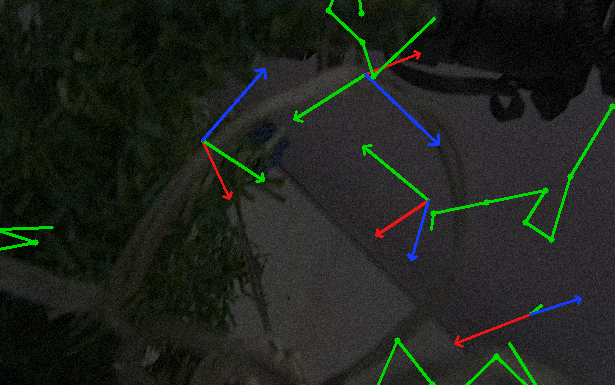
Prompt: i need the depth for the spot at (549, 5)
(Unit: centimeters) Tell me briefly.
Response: I'd say 21.3 centimeters.

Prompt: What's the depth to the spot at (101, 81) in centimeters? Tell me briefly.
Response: The camera is 11.2 centimeters from the spot at (101, 81).

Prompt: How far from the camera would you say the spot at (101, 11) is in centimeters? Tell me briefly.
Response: Around 10.1 centimeters.

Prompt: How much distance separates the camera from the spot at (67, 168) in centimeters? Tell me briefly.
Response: I'd estimate 13.1 centimeters.

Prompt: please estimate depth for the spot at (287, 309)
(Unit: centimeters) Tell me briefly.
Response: Close to 57.2 centimeters.

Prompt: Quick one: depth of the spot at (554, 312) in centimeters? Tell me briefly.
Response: About 65.4 centimeters.

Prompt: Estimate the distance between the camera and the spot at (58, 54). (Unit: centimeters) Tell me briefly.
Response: 11.1 centimeters or so.

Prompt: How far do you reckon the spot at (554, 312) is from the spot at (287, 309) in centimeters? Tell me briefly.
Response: I get 33.4 centimeters.

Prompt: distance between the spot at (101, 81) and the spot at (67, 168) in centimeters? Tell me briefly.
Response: Straight line: 3.0 centimeters.

